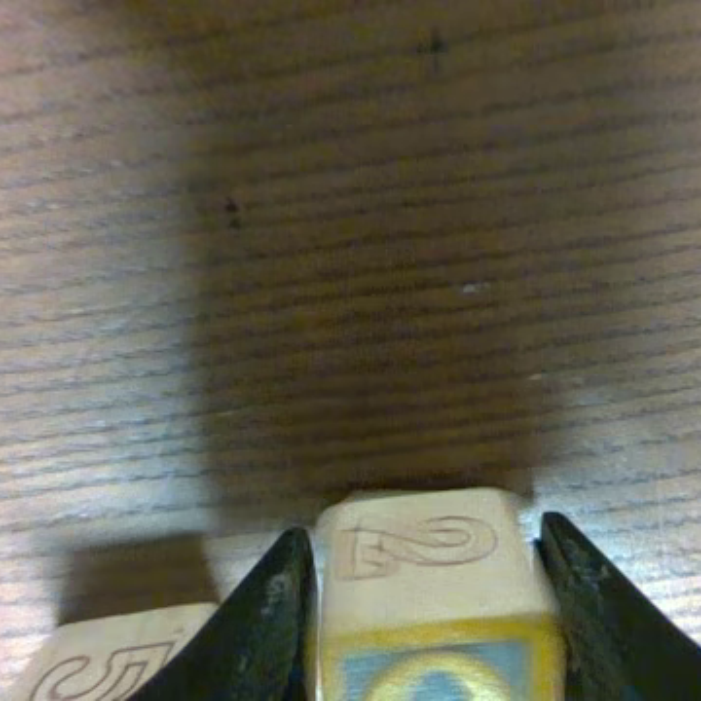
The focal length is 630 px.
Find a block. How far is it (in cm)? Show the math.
Pixel: (437, 622)
Edge pixels: (322, 594), (552, 594)
Size in the image = 552 - 322 = 230 px
Real size: about 2.9 cm
Distance = focal length * real size / size in the image = 630 * 2.9 / 230 = 7.9 cm
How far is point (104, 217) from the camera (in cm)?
9.6
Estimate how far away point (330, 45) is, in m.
0.092
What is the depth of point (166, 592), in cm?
11.0
